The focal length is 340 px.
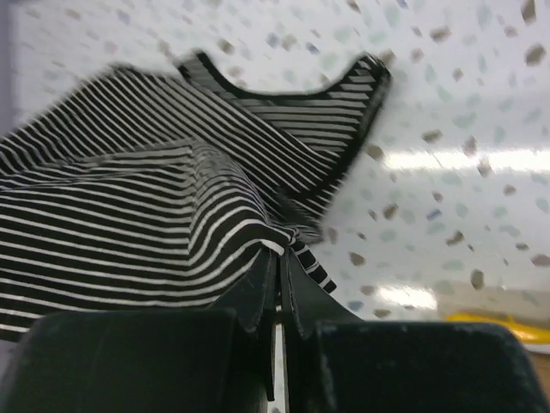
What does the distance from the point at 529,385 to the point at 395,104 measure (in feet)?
1.291

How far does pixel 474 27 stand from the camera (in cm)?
34.7

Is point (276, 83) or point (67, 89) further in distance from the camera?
point (67, 89)

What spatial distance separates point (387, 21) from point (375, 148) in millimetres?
144

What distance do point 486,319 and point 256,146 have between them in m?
0.396

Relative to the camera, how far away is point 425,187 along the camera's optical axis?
37.4 centimetres

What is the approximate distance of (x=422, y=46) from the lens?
36.8 centimetres

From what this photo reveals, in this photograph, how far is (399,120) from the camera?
38.2cm

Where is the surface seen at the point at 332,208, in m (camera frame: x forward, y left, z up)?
(0.418, -0.062, 0.004)

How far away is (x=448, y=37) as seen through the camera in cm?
35.7

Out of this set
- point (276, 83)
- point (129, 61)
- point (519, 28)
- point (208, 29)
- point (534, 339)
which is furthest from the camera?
point (129, 61)

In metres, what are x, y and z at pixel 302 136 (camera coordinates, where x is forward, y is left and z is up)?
(0.417, -0.026, 0.093)

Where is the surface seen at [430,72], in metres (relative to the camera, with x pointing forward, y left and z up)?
(0.366, -0.163, 0.152)

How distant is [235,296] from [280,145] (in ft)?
1.126

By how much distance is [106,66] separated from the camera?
1.850ft

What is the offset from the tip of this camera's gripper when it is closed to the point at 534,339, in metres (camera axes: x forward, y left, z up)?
(0.139, -0.219, -0.092)

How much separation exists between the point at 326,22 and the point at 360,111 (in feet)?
0.394

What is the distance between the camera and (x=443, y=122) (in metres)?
0.363

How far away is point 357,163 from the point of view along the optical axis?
403 mm

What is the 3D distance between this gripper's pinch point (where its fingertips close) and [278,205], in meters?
0.254

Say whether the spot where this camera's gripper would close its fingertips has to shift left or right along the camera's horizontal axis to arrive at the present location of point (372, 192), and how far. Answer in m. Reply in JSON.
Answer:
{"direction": "right", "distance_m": 0.108}

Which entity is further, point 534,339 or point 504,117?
point 504,117

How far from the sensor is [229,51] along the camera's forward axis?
1.530ft

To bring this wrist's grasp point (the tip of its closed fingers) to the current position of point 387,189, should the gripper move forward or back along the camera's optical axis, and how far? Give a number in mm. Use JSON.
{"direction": "forward", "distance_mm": 241}

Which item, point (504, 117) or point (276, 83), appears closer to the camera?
point (504, 117)

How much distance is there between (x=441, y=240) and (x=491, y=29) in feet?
0.731

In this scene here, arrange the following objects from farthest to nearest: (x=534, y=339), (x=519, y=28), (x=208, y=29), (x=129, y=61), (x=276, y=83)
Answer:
1. (x=129, y=61)
2. (x=208, y=29)
3. (x=276, y=83)
4. (x=519, y=28)
5. (x=534, y=339)
